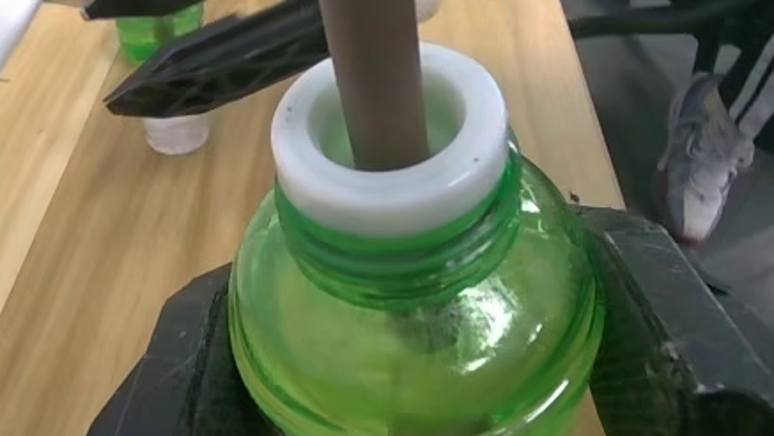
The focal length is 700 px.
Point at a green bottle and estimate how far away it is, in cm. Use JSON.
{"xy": [417, 311], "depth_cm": 6.9}
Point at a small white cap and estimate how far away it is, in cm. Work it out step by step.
Location: (172, 135)
Endpoints: (147, 138), (207, 133)
Span in pixels = √((207 - 147)² + (138 - 133)²) = 60 px
Physical span ≈ 2.8 cm
Depth = focal length · physical span / span in pixels = 700 · 2.8 / 60 = 32.7 cm
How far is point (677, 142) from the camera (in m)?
1.015
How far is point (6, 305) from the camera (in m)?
0.269
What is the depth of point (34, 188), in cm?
30.9
